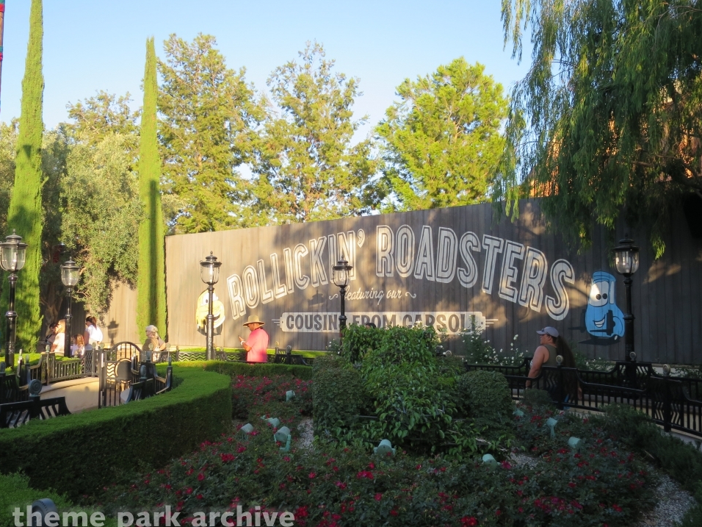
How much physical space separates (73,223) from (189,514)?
2467 centimetres

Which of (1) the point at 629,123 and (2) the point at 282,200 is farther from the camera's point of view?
(2) the point at 282,200

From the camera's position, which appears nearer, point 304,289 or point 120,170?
point 304,289

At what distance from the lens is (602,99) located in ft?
38.2

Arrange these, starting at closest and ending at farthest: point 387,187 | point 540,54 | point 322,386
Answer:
point 322,386 < point 540,54 < point 387,187

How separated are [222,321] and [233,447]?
17.9 metres

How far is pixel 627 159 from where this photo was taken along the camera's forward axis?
11.3 meters

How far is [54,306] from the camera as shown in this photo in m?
28.3

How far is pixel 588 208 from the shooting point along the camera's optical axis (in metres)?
13.2

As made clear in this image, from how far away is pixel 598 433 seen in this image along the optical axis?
23.4 ft

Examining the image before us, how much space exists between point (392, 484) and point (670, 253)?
1114 cm

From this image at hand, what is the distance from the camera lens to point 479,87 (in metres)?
33.0

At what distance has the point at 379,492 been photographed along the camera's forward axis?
4960mm

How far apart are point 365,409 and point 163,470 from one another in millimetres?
2115

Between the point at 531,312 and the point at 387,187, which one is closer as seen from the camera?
the point at 531,312

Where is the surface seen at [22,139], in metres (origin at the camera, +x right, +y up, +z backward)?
(-11.52, 4.35, -23.45)

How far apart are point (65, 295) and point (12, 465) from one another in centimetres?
2416

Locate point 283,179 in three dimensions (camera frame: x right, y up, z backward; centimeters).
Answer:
(-380, 473, -3765)

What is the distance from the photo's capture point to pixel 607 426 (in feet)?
24.0

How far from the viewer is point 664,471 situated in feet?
20.9

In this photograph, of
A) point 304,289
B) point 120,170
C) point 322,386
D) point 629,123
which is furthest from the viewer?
point 120,170

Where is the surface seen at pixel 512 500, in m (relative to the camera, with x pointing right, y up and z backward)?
(1.16, -1.70, -4.78)

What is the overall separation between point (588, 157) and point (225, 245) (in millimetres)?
15097
